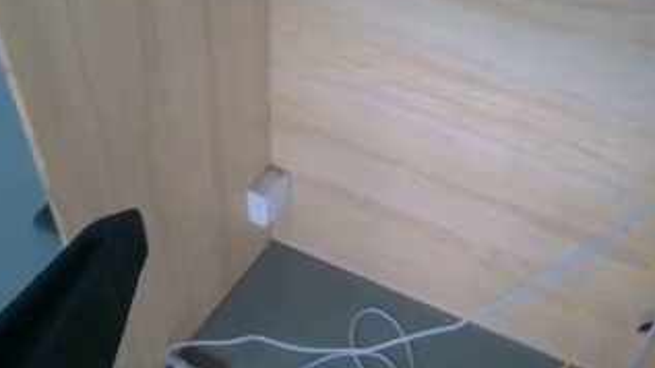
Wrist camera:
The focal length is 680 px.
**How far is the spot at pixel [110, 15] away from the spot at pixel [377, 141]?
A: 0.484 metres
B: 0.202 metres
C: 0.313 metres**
A

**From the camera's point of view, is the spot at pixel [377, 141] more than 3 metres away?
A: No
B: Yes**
A

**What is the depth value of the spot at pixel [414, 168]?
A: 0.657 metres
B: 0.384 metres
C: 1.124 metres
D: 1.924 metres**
C

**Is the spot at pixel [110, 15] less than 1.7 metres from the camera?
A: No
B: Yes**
B

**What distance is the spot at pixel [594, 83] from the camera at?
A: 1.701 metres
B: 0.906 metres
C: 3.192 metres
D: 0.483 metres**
B

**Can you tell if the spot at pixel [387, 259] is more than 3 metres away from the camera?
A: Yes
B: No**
B

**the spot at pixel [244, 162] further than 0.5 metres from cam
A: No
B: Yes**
B

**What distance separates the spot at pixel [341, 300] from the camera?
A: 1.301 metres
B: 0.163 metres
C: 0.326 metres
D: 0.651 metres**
A

